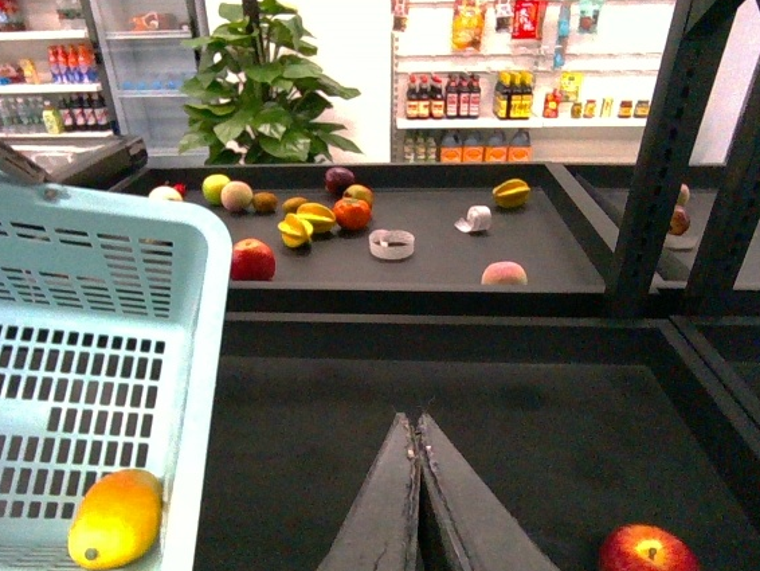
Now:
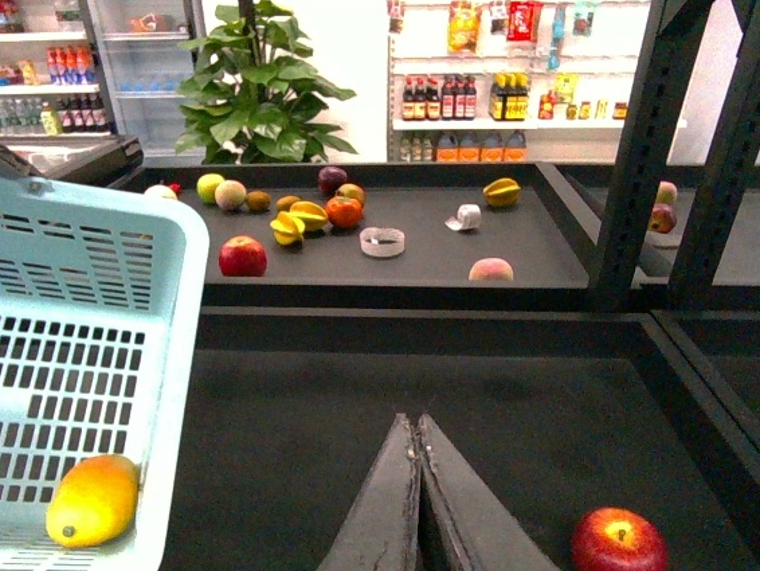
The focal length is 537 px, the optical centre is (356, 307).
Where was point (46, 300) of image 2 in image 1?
[63, 309]
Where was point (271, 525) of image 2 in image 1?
[290, 539]
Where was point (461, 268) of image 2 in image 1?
[472, 271]
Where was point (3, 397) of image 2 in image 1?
[22, 410]
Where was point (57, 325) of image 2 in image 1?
[75, 335]
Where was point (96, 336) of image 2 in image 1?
[115, 346]
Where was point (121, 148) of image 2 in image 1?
[125, 148]
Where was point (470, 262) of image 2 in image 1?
[482, 266]
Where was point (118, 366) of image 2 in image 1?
[138, 376]
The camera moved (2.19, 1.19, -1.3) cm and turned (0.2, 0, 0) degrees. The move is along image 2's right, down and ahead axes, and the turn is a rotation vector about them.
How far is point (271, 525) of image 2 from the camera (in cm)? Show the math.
In image 1: (290, 539)
Lens distortion: small
With the camera's turn undone = (290, 539) rotated by (-0.2, 0, 0) degrees = (290, 541)
Disparity in x = 290 − 271 = 19 px
Pixels from centre = 290 − 356 = -66 px
Depth = (focal length × move right − pixels from centre × move ahead) / disparity = (537 × 2.19 − (-66) × (-1.3)) / 19 = (1176.03 − 85.8) / 19 = 1090.23 / 19 = 57.4 cm
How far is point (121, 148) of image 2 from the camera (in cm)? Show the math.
In image 1: (125, 148)
Lens distortion: small
With the camera's turn undone = (125, 148) rotated by (-0.2, 0, 0) degrees = (125, 150)
Disparity in x = 125 − 121 = 4 px, too small to triangulate
Depth by eye ≈ 155.8 cm
